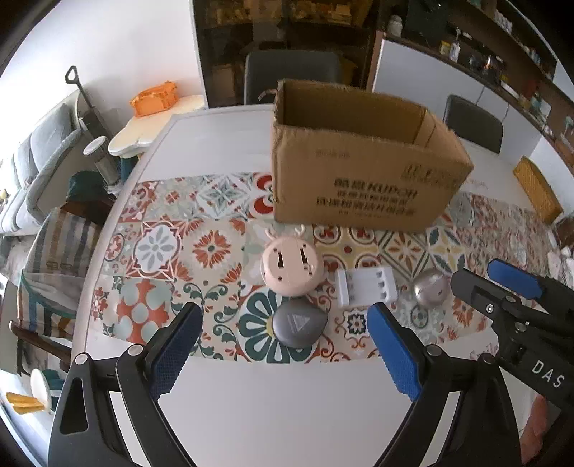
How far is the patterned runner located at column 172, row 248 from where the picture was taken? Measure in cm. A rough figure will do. 29 centimeters
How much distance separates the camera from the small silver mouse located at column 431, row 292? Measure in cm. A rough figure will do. 23 centimeters
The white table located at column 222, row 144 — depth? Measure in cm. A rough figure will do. 41 centimeters
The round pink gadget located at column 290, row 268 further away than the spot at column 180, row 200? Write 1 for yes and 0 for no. 0
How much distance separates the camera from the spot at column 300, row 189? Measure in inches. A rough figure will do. 9 inches
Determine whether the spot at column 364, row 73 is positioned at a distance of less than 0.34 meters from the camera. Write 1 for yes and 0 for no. 0
